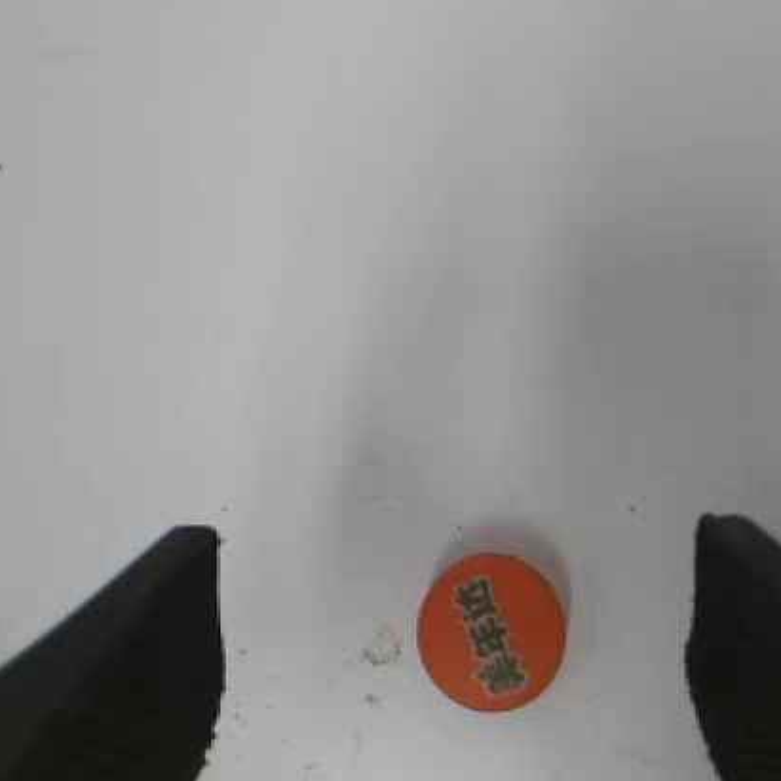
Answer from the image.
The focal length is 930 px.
Q1. How far should I advance the hand so its fingertips are level with the orange cap at <491, 626>?
A1. About 37 mm

Q2. Determine the left-right offset of the orange cap at <491, 626> from the fingertips.
A2. Right 6 mm

Q3. wrist camera vertical offset from the gripper axis to the orange cap at <491, 626>
A3. Down 34 mm

